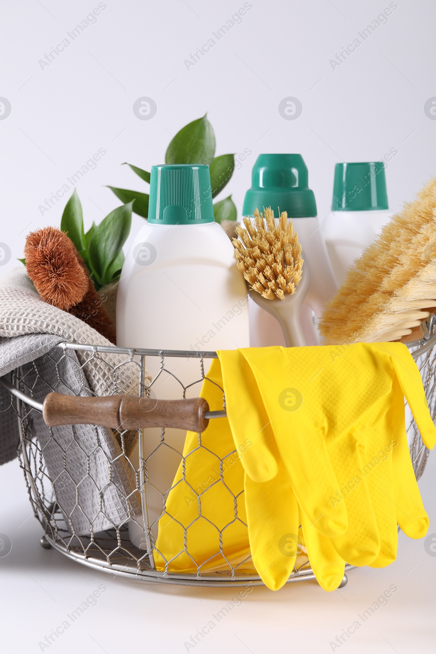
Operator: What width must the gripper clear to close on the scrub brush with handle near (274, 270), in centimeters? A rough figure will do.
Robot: I'd say 5cm.
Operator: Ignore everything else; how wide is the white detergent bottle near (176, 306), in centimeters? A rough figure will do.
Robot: My estimate is 9cm.
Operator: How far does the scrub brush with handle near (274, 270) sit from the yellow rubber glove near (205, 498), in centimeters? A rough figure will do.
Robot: ~17cm
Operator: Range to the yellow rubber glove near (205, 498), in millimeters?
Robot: About 640mm.
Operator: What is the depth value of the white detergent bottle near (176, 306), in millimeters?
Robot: Roughly 675mm from the viewpoint.
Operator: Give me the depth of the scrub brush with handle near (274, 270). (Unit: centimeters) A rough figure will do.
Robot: The depth is 69cm.
